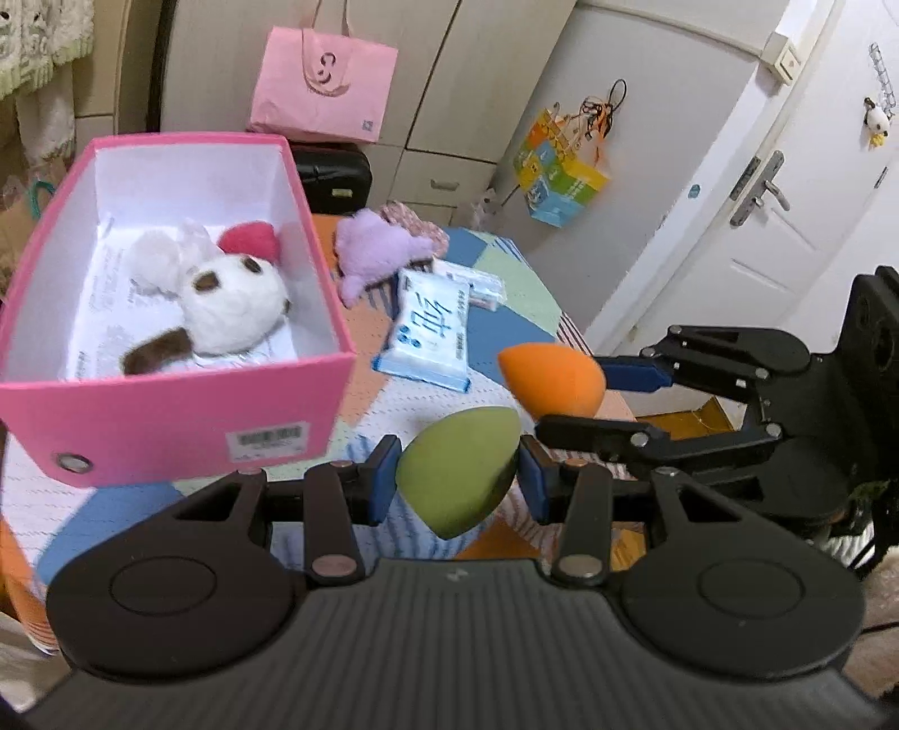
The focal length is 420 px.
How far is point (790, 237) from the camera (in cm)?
88.4
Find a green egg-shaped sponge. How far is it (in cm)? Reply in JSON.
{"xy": [461, 469], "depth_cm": 13.4}
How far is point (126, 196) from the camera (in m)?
0.300
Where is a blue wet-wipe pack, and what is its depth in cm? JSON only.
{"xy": [430, 332], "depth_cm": 37.3}
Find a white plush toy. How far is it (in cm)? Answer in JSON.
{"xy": [236, 312], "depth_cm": 26.4}
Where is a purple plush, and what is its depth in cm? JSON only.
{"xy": [377, 250], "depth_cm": 38.9}
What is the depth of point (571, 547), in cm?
6.5
